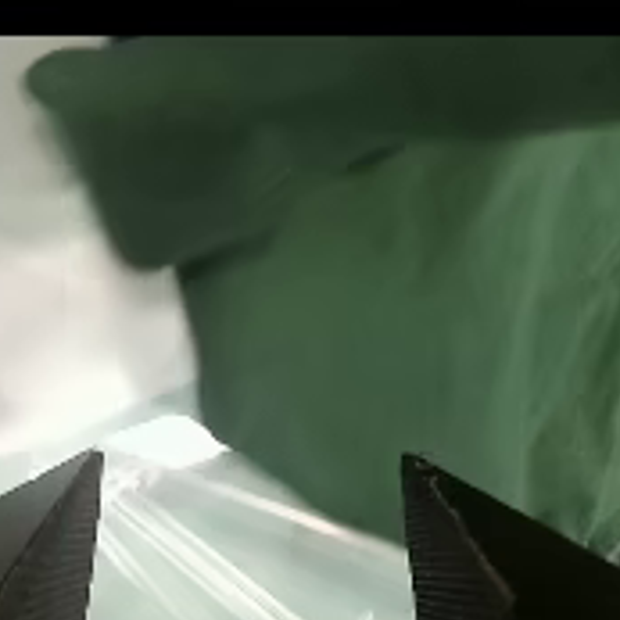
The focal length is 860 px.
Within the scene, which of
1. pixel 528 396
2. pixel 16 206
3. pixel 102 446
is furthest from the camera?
pixel 528 396

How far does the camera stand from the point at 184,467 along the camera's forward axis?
21.1 centimetres

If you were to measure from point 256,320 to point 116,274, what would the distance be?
0.039 metres

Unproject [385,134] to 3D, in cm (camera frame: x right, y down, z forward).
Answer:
(1.9, -4.4, 21.9)

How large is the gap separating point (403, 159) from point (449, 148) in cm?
1.8

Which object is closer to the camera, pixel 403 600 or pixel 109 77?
pixel 109 77

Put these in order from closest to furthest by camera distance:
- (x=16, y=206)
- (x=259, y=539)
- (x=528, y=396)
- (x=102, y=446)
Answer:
(x=16, y=206)
(x=102, y=446)
(x=259, y=539)
(x=528, y=396)

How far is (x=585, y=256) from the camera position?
0.308 meters

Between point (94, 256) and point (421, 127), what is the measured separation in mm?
97

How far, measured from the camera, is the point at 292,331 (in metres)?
0.214

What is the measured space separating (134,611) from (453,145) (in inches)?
5.87

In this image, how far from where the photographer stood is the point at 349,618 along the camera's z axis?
28.8 centimetres

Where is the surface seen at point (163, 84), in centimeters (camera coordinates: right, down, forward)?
(-2.9, -4.5, 17.1)

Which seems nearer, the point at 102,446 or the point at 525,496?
the point at 102,446

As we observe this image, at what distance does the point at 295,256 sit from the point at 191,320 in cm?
3.0

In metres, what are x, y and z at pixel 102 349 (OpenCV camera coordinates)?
(-0.045, 0.008, 0.183)

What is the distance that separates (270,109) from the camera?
19.1 cm

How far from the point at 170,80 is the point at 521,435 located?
0.195 metres

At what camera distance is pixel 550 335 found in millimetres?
305

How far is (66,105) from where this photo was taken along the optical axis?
15.9 cm

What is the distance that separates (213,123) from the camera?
0.182m

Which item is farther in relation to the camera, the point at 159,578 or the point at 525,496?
the point at 525,496

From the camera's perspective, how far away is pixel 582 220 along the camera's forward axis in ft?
0.979
